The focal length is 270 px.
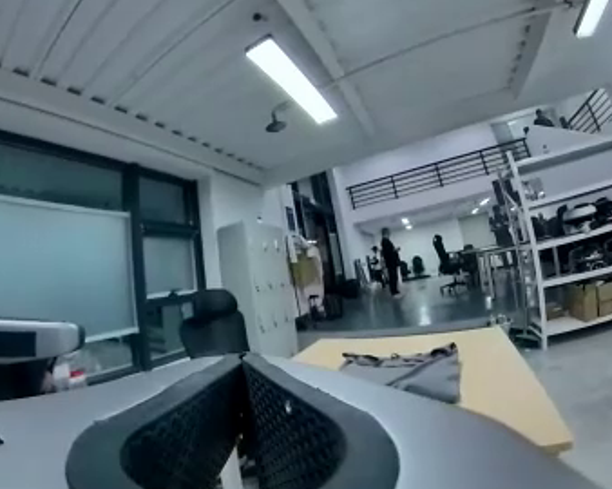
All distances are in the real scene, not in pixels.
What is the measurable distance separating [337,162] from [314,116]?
1572mm

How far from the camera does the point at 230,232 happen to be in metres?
3.029

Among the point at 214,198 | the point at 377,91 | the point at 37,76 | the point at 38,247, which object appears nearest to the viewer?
the point at 37,76

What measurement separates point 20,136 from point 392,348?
3.191 metres

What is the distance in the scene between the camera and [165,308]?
273.2 cm

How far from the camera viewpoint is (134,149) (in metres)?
2.280

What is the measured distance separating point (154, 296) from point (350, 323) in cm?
296.2

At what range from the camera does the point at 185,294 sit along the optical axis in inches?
117.02

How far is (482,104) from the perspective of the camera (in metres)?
3.046

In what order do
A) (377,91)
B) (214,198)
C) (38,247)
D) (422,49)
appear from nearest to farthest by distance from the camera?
(38,247)
(422,49)
(377,91)
(214,198)

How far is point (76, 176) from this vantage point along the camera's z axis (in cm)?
202.7

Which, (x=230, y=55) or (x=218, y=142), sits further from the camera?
(x=218, y=142)

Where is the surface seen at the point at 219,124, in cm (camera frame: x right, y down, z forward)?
(-90.3, -132.5, 271.4)

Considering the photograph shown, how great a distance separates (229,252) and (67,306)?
1764 mm

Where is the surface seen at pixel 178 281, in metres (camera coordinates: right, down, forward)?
(-1.463, 0.455, 2.939)

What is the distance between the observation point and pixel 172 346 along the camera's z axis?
2.774 m

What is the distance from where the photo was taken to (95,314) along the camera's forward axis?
77.99 inches

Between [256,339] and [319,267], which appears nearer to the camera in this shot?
[256,339]

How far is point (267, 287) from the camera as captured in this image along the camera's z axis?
10.321ft

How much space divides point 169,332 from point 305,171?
9.494 ft

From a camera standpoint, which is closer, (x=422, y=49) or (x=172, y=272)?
(x=422, y=49)

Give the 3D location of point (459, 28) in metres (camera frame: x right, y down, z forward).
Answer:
(1.391, -1.757, 1.860)

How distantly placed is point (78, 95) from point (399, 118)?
3617mm
